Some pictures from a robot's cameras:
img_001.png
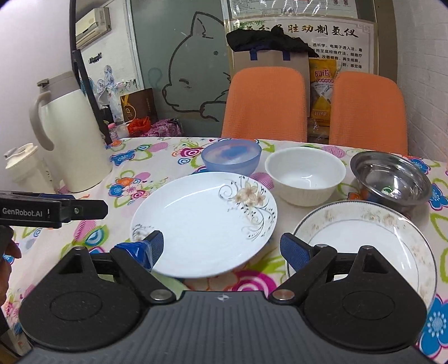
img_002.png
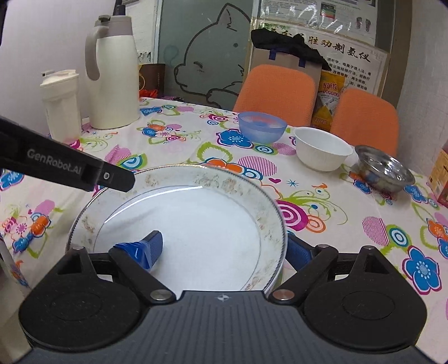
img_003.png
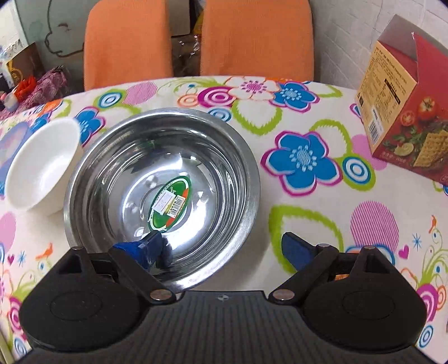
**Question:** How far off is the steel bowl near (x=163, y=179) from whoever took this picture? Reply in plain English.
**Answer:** Measured from the camera, the steel bowl near (x=163, y=179) is 15.8 cm away.

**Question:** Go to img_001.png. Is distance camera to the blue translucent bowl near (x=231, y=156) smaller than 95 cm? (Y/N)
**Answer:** Y

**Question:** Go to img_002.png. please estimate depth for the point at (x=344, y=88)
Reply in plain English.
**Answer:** In camera coordinates, the point at (x=344, y=88) has a depth of 112.5 cm.

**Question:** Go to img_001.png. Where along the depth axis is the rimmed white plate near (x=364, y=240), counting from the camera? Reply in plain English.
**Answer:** By my estimate, the rimmed white plate near (x=364, y=240) is 20.6 cm from the camera.

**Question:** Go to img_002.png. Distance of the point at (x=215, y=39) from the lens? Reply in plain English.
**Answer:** The point at (x=215, y=39) is at a depth of 133.0 cm.

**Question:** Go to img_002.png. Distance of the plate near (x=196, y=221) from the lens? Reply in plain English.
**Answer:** The scene depth at the plate near (x=196, y=221) is 17.2 cm.

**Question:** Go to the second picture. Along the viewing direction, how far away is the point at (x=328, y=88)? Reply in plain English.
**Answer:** The camera is separated from the point at (x=328, y=88) by 110.3 cm.

